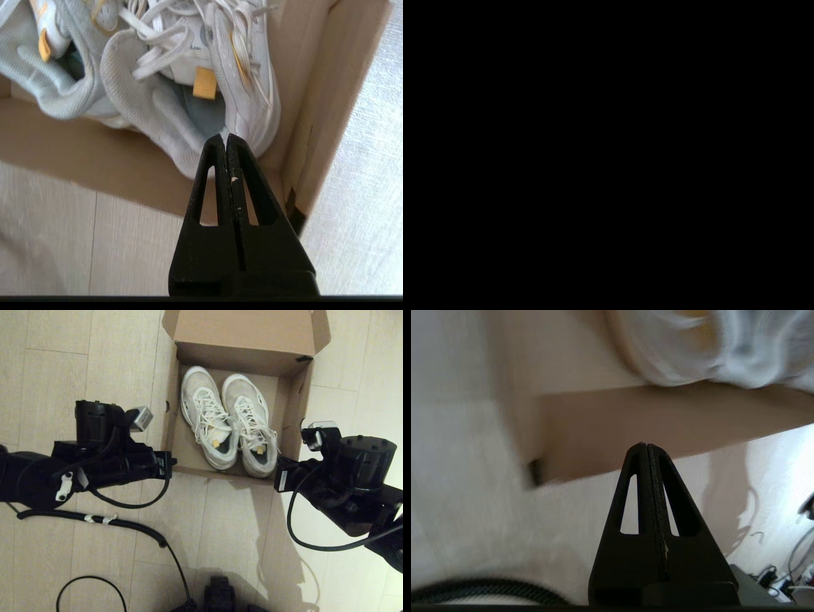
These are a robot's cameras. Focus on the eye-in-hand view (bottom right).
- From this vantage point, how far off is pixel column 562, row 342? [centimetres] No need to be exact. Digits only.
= 24
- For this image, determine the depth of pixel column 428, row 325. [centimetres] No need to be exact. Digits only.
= 20
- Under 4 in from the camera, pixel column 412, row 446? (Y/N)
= N
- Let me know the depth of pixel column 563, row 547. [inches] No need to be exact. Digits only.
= 15
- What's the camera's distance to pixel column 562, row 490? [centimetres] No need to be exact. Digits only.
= 33
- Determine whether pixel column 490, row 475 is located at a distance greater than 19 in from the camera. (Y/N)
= N
